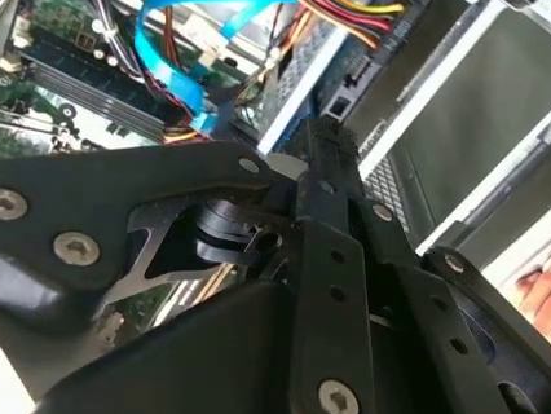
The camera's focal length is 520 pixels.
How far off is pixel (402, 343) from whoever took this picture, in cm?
8.9 cm
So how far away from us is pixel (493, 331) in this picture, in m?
0.104 m
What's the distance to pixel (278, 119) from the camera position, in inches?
8.2 in
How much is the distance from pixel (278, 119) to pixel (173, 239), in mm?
112 mm
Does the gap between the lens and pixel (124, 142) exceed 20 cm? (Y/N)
Y
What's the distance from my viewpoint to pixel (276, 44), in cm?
26.1 cm
